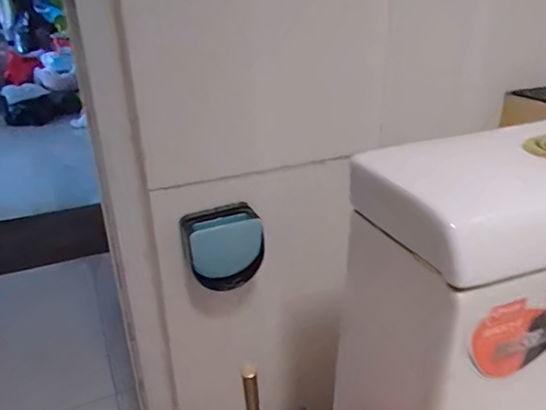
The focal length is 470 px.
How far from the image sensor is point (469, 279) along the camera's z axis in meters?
0.29

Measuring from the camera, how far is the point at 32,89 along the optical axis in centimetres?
205.3

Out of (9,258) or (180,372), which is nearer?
(180,372)

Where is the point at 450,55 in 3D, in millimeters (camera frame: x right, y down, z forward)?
(230, -193, 610)

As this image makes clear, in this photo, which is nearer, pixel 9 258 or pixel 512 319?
pixel 512 319

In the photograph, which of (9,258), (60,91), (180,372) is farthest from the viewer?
(60,91)

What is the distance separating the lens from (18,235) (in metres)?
1.41

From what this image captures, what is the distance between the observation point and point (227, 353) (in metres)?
0.64

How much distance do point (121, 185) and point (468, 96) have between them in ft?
1.56

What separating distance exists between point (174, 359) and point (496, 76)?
58.1cm

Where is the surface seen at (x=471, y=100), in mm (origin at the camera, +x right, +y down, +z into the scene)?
(275, -145, 652)

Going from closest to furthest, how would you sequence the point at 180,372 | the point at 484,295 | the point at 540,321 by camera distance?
the point at 484,295 < the point at 540,321 < the point at 180,372

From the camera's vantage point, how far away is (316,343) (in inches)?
25.88

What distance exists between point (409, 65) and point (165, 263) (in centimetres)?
38.6

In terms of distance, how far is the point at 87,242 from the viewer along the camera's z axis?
1.49 m

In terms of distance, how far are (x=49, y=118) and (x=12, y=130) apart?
224 mm

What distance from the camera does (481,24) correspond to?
1.995 ft

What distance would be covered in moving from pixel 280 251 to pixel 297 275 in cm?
4.5

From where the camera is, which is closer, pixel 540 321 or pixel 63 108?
pixel 540 321

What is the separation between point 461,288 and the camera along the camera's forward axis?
291mm

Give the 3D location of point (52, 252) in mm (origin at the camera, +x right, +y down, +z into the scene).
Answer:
(-675, 145, 1444)

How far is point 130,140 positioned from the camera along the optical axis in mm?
516

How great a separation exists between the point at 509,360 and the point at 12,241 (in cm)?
141.9
